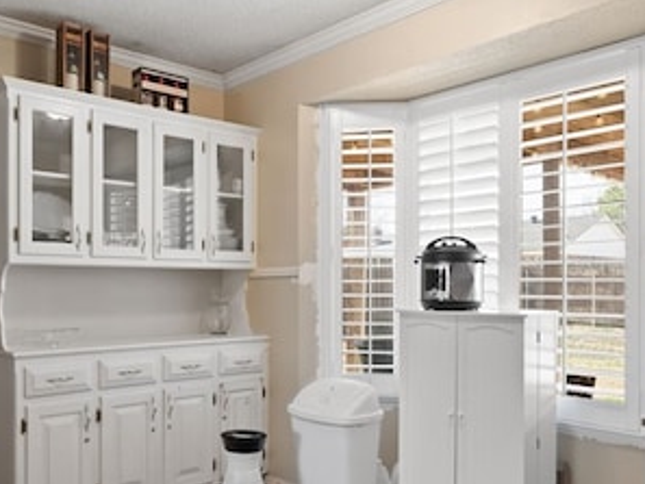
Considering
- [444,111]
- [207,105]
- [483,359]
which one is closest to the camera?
[483,359]

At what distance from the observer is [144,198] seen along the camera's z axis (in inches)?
137

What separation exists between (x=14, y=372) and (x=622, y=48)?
3.13 meters

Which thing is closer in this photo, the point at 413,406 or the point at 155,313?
the point at 413,406

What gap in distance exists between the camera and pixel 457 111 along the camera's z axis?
11.7ft

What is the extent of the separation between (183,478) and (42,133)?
2.04 metres

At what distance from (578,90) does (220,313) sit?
2.34 meters

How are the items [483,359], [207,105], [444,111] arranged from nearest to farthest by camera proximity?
[483,359]
[444,111]
[207,105]

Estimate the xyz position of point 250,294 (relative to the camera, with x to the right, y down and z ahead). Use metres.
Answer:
(-0.48, 0.35, 4.07)

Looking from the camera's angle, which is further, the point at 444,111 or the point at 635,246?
the point at 444,111

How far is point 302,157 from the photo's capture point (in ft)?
12.6

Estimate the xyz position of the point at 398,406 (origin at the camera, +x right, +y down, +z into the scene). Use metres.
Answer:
(0.40, 0.91, 3.49)

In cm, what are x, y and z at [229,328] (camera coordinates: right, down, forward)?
(-63, 58, 405)

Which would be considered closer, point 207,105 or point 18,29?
point 18,29

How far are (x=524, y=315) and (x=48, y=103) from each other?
2.47m

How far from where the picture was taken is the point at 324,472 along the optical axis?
3.08m

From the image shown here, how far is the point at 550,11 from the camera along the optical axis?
2.84 metres

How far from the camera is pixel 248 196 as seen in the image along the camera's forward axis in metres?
4.03

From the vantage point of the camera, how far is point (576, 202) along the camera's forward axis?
3138 mm

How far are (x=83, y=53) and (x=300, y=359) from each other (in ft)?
6.94

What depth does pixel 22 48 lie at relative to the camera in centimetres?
337

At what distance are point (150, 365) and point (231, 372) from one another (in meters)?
0.57

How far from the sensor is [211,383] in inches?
141
